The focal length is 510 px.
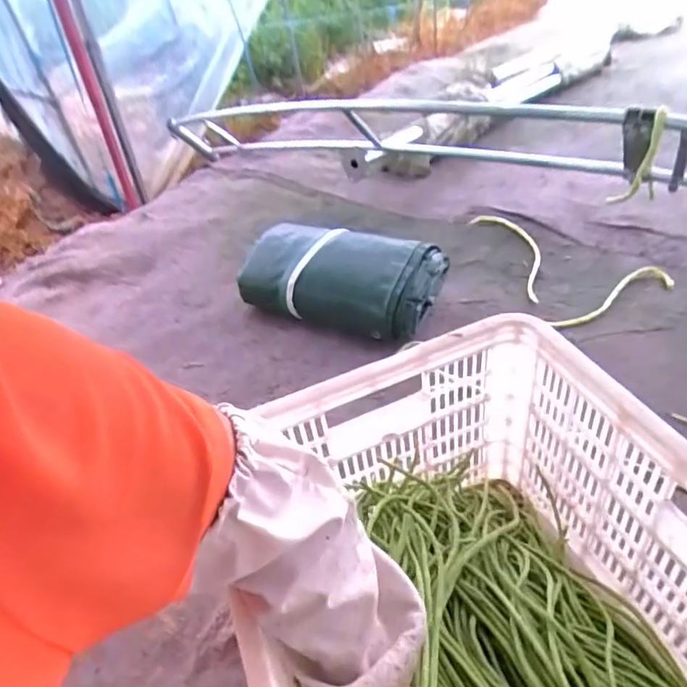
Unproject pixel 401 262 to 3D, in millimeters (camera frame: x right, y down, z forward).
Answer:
(123, -172, 1081)

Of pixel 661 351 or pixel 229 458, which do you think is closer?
pixel 229 458

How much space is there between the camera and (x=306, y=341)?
111.4cm

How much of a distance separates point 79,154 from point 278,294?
1.884 m

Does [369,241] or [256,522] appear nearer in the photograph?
[256,522]

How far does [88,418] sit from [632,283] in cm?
129.1

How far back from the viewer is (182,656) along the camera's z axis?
2.170 feet

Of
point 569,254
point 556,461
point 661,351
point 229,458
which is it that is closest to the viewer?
point 229,458

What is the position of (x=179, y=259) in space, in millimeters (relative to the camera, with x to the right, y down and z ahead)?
(-477, -243, 1476)

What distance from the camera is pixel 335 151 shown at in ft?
5.198

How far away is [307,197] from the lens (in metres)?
1.663

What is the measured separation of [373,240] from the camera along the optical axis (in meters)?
1.147

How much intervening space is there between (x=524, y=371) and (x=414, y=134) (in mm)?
1236

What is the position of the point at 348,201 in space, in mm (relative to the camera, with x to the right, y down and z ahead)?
(16, -472, 1692)

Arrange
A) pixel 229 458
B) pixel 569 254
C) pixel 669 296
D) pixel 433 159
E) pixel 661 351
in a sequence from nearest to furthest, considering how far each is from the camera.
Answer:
pixel 229 458
pixel 661 351
pixel 669 296
pixel 569 254
pixel 433 159

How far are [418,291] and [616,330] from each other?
442mm

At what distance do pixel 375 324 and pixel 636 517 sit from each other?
0.634 metres

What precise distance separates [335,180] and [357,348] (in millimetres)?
803

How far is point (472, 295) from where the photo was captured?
47.66 inches

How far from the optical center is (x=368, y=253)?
3.773 ft

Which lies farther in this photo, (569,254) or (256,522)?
(569,254)

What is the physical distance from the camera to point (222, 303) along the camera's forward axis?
4.187ft

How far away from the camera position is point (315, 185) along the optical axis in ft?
5.773
